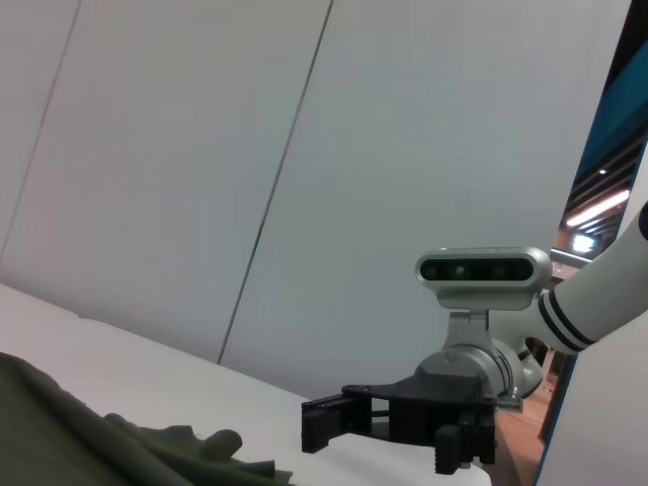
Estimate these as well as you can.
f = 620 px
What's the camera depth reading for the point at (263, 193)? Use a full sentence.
In this image, the depth of the point at (263, 193) is roughly 861 mm.
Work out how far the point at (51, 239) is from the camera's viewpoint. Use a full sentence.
Looking through the camera, the point at (51, 239) is about 917 mm away.
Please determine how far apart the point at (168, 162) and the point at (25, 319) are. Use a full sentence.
The point at (168, 162) and the point at (25, 319) are 283 mm apart.
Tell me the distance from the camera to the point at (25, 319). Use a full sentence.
The distance between the lens and the point at (25, 319) is 769 mm.
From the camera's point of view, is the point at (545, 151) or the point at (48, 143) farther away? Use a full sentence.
Of the pair the point at (48, 143) and the point at (545, 151), the one farther out is the point at (48, 143).
